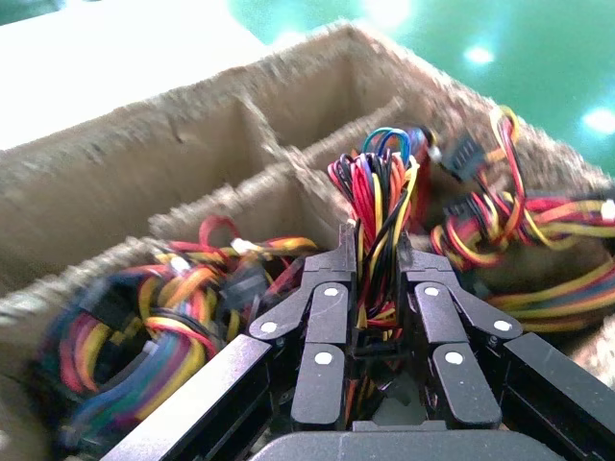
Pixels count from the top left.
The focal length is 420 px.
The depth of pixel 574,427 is 7.5 cm.
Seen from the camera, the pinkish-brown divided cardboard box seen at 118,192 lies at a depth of 27.5 cm.
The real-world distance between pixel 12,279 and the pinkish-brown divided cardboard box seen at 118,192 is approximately 8.0 cm.
